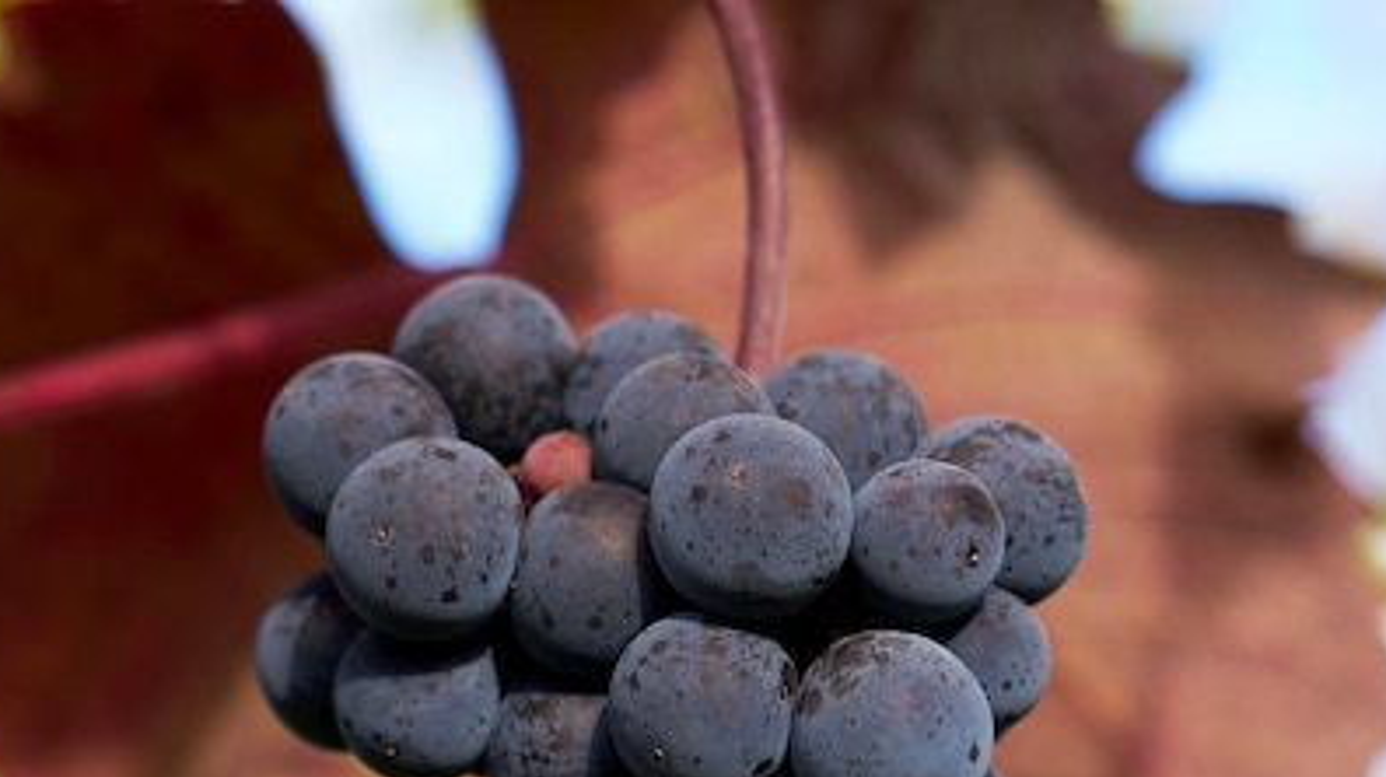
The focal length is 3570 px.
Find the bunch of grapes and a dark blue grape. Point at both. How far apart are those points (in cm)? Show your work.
Bunch of grapes: pixel (719, 757), depth ≈ 24.8 cm
Dark blue grape: pixel (425, 540), depth ≈ 25.7 cm
Gap across the image ≈ 2.6 cm
Depth gap = 25.7 − 24.8 = 0.9 cm
Straight-line distance = √(gap across the image² + depth gap²) = √(2.6² + 0.9²) = 2.8 cm
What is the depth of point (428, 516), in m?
0.257
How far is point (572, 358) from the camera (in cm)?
28.2
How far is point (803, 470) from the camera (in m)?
0.250
